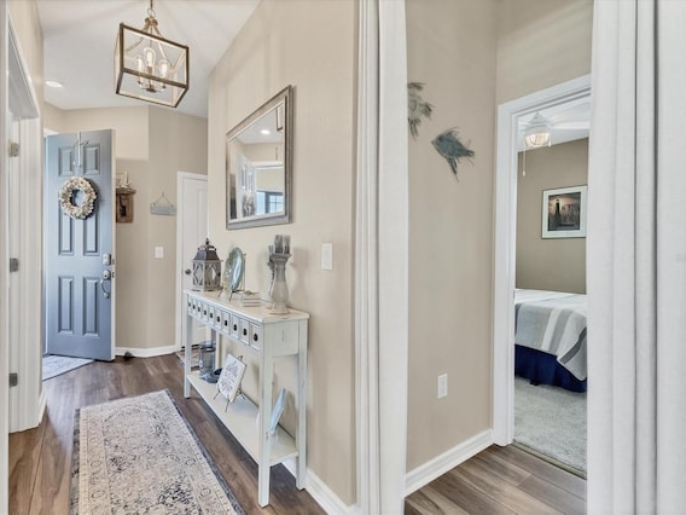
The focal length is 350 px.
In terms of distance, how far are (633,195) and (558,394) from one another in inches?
107

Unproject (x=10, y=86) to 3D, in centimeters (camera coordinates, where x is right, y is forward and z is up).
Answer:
(-193, 200, 99)

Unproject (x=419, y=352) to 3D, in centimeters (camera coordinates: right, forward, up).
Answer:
(40, 186, -49)

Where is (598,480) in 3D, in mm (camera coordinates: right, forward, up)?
(608, 867, -532)

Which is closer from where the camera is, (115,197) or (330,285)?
(330,285)

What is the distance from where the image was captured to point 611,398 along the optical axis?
2.75 ft

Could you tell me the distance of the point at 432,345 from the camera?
1.92m

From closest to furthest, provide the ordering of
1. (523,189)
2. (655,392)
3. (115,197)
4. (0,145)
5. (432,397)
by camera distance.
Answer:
(655,392), (0,145), (432,397), (115,197), (523,189)

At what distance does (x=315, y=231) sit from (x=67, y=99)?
3.79 metres

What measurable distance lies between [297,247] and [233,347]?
4.01 ft

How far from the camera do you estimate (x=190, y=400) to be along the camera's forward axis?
2.74 metres

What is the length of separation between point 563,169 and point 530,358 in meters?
3.14

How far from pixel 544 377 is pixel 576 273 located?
2423mm

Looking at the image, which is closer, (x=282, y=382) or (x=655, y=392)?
(x=655, y=392)

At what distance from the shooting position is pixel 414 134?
5.93ft

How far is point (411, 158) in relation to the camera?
180 cm

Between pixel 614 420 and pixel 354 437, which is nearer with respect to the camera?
pixel 614 420

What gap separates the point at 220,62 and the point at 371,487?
328cm

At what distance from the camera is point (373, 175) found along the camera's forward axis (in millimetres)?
1475

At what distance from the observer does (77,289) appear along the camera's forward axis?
11.9 feet

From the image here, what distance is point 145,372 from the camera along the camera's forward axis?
3.36 meters

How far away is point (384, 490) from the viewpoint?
1.45m

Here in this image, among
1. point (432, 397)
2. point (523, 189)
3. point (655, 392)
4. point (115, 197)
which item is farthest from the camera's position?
point (523, 189)
